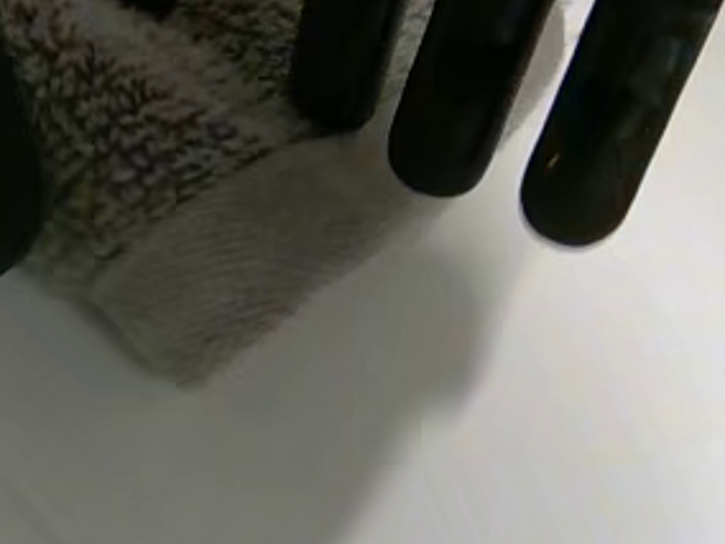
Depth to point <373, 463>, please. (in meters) 0.139
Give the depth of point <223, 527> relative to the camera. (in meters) 0.116
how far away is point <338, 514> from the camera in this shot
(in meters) 0.129
